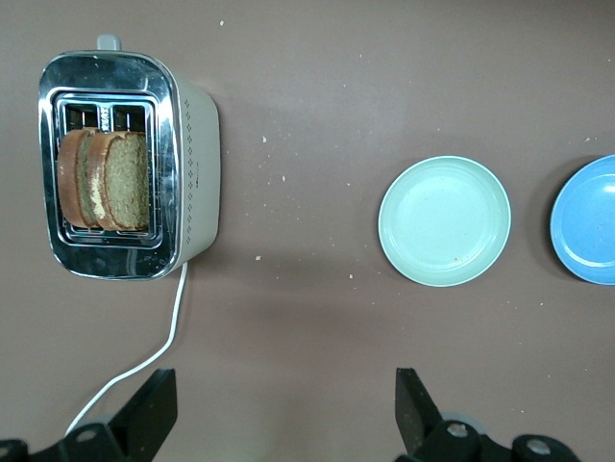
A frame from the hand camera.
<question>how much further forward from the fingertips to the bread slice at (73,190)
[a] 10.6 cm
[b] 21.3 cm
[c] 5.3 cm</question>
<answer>[b]</answer>
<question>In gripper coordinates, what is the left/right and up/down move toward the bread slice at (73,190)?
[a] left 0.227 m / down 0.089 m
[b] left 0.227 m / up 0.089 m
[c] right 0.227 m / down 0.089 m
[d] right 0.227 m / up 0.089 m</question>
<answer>[b]</answer>
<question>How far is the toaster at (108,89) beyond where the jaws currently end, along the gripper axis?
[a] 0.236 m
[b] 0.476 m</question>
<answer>[a]</answer>
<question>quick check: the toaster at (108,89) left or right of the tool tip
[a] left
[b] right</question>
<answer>[a]</answer>
